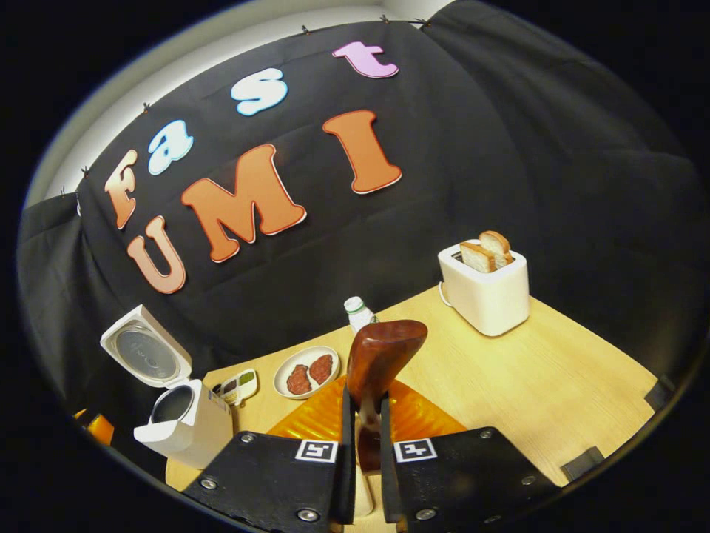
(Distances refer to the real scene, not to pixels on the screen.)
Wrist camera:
The vector from the spot at pixel x=455, y=211 to the spot at pixel x=438, y=98 has a length of 46.2 centimetres.
The spot at pixel x=455, y=211 lies at roughly 69.6 centimetres from the camera.
Relative to the camera, the spot at pixel x=382, y=209 sits at a depth of 68.8 centimetres.
Of the two, the spot at pixel x=430, y=312 and the spot at pixel x=512, y=394, the farther is the spot at pixel x=430, y=312.
In the real scene, the spot at pixel x=430, y=312 and the spot at pixel x=254, y=182 are separated by 66.6 centimetres, point to point.
The spot at pixel x=382, y=209 lies at a distance from the spot at pixel x=512, y=394 of about 62.6 centimetres.
